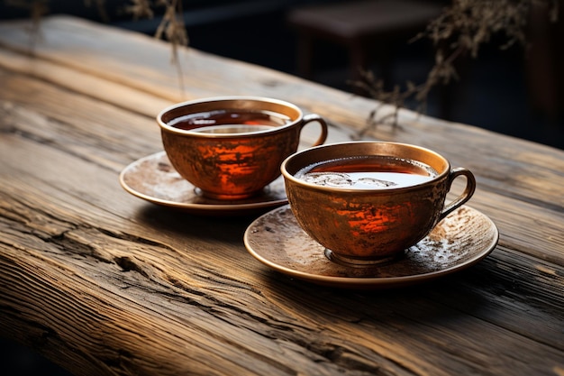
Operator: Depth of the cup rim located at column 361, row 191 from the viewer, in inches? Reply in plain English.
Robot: The cup rim located at column 361, row 191 has a depth from the camera of 26 inches.
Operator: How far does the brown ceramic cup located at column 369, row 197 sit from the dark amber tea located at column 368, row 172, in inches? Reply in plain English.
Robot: distance from the dark amber tea located at column 368, row 172 to the brown ceramic cup located at column 369, row 197 is roughly 2 inches
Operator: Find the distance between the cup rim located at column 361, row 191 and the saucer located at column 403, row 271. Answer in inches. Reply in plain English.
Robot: The estimated distance from the saucer located at column 403, row 271 to the cup rim located at column 361, row 191 is 2 inches.
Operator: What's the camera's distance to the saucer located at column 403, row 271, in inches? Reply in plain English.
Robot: Along the camera's viewing axis, the saucer located at column 403, row 271 is 27 inches out.
